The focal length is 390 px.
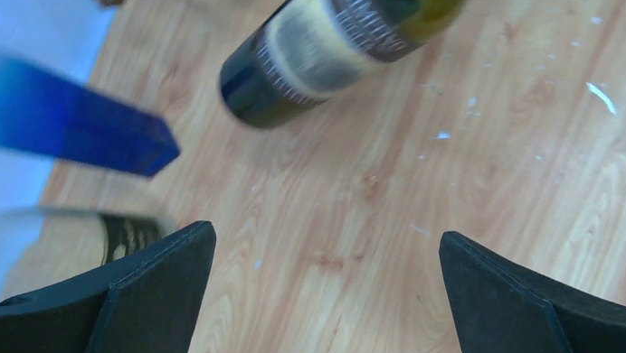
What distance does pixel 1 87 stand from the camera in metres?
0.314

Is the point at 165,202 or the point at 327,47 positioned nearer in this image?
the point at 327,47

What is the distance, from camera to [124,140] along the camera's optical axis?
0.406 m

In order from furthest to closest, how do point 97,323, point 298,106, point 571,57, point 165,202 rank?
point 165,202, point 571,57, point 298,106, point 97,323

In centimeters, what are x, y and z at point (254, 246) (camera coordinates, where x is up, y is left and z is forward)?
(-7.7, 6.3, 42.6)

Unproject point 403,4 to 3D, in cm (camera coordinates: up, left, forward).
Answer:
(9.2, -4.8, 20.7)

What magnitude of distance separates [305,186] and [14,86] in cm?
26.4

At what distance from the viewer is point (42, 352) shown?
63 millimetres

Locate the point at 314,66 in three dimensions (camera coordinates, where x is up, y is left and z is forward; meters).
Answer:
(0.069, -0.001, 0.248)

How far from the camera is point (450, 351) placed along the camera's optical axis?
0.340 metres

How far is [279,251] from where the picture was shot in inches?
16.33

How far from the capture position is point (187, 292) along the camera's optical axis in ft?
0.410

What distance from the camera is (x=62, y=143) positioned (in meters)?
0.361

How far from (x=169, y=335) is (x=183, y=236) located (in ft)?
0.100

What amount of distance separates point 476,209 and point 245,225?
24.0cm

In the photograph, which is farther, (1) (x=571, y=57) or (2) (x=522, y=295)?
(1) (x=571, y=57)

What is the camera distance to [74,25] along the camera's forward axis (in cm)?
54.2

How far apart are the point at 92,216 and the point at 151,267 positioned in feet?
1.012

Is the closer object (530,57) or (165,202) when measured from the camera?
(530,57)

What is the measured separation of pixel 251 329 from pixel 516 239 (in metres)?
0.279

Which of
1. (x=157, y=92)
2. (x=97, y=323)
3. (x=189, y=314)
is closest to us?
(x=97, y=323)

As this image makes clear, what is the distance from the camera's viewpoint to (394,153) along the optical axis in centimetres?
38.7

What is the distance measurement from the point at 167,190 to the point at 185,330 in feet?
1.250
